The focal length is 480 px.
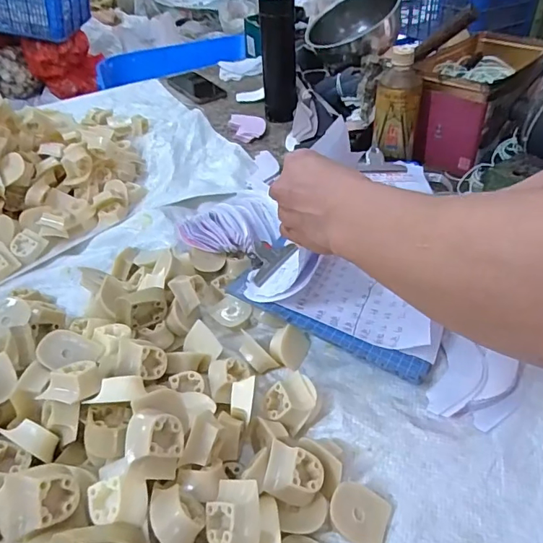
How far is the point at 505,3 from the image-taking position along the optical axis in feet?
7.02

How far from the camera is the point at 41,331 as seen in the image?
17.66 inches

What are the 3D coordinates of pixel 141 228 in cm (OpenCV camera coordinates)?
(-17.4, -5.8, 63.9)

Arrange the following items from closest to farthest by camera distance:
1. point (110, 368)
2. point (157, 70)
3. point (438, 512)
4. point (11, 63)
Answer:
point (438, 512) < point (110, 368) < point (157, 70) < point (11, 63)

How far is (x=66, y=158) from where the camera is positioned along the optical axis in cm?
70.2

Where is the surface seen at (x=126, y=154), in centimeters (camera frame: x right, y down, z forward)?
(-24.2, -19.6, 79.5)

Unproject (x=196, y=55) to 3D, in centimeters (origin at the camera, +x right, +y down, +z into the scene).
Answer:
(-28.4, -81.5, 179.5)

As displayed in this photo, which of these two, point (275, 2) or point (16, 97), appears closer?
point (275, 2)

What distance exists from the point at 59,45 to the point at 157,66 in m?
0.71

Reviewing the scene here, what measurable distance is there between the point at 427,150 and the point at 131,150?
1.670 feet

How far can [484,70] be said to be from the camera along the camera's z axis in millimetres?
769

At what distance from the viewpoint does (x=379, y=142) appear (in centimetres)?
74.2

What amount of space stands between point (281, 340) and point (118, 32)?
2504 mm

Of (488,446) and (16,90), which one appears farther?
(16,90)

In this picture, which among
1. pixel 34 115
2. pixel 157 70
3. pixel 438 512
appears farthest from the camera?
pixel 157 70

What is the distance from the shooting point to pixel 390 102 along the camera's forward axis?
701 millimetres

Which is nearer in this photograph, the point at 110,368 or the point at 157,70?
the point at 110,368

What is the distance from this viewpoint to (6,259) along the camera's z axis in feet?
2.07

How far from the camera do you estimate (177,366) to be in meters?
0.46

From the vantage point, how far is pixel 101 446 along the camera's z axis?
0.35 meters

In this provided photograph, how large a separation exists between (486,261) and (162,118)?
2.965ft

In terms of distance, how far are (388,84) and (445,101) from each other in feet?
0.30

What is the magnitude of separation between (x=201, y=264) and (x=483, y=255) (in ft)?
1.45
